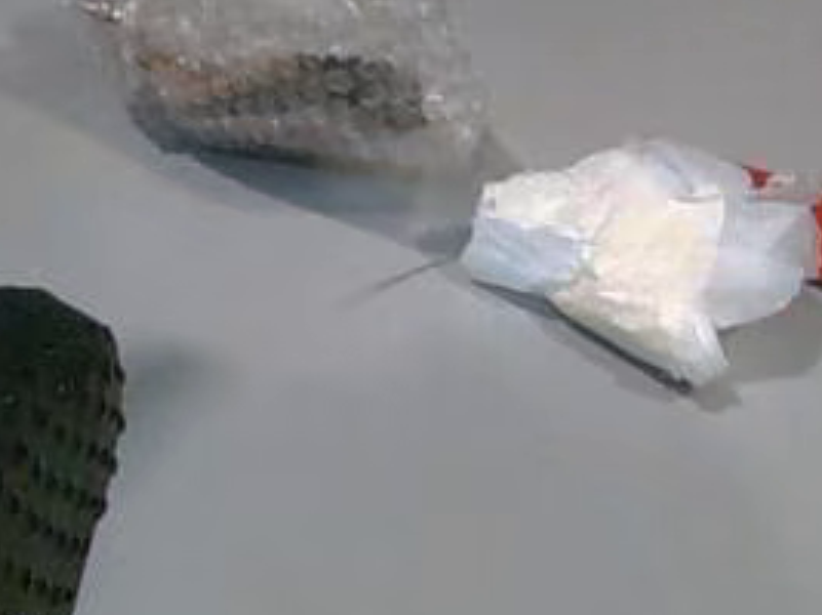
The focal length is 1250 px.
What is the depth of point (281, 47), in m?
0.292
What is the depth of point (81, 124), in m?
0.325
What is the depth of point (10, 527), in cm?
7.7
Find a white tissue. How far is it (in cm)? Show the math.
Pixel: (651, 244)
Endpoints: (514, 175), (780, 310)
Span in the image = √((780 - 514)² + (310 - 175)²) = 298 px
Actual span ≈ 6.7 cm
Distance = focal length · actual span / span in the image = 1250 · 6.7 / 298 = 28.1 cm
